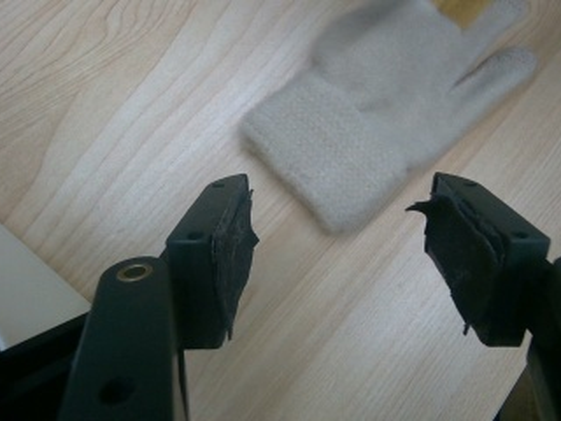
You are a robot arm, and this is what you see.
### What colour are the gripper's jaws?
Black

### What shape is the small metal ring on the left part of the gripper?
The metal ring is round, with a hole in the middle.

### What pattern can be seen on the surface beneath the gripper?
The surface has a streaky wood grain pattern.

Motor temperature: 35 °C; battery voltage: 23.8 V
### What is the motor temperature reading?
The motor temperature is 35 °C.

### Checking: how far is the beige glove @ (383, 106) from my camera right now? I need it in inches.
7.3 inches

